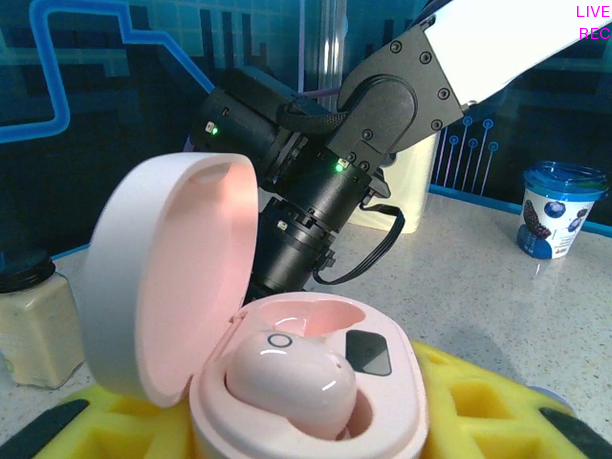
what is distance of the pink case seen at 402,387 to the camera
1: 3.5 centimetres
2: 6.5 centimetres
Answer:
2
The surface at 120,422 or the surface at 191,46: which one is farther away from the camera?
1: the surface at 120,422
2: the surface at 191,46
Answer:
2
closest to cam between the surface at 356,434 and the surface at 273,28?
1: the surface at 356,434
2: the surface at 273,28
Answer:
1
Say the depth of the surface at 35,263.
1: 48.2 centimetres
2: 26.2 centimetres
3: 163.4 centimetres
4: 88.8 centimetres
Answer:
2
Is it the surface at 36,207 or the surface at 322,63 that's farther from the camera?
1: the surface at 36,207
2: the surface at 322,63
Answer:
2
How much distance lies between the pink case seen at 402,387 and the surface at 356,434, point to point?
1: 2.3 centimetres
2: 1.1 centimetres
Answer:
2
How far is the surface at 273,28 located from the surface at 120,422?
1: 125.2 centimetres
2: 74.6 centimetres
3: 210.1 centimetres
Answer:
2
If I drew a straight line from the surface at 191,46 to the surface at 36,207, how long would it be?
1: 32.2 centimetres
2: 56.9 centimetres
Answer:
1
